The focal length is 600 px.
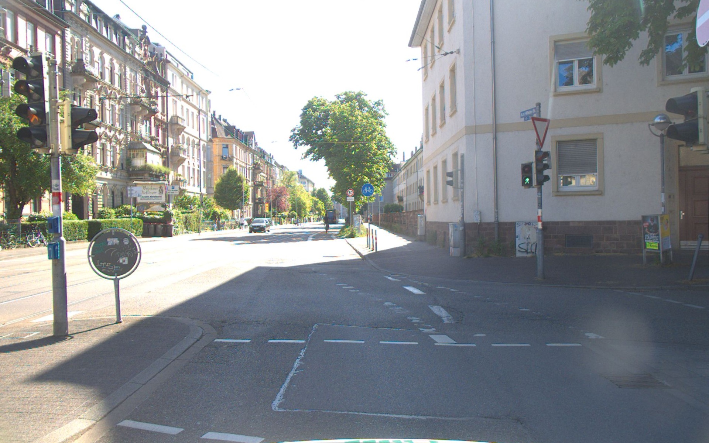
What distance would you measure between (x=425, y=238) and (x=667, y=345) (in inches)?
940

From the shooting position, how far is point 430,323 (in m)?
8.81

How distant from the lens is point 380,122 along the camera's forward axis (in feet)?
195

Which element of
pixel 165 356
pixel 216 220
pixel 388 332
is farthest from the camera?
pixel 216 220

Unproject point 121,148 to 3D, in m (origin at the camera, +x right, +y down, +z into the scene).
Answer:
(-22.94, -6.31, 57.26)

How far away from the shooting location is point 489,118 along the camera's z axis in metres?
19.5

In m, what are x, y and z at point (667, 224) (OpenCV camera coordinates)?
(7.91, 0.15, 15.34)

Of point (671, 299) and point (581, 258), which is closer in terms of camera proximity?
point (671, 299)

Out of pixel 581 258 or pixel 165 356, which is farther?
pixel 581 258

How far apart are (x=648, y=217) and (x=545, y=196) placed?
3790mm

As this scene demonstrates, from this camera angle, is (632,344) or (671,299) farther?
(671,299)

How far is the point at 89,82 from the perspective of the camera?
4872 cm

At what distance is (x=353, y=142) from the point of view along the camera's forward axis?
4912 cm

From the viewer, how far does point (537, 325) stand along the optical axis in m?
8.63

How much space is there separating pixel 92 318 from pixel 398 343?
15.7 ft

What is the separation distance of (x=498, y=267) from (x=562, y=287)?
3.78m

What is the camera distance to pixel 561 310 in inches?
380

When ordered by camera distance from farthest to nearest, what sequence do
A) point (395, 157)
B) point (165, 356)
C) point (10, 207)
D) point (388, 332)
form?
point (395, 157)
point (10, 207)
point (388, 332)
point (165, 356)

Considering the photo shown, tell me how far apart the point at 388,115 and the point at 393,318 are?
2054 inches

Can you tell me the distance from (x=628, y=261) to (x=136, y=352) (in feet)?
45.0

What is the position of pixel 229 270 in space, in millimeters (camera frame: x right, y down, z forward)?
(-3902, 1475, 17752)

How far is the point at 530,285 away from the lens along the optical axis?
13.9 m

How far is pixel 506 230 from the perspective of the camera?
19.3 m
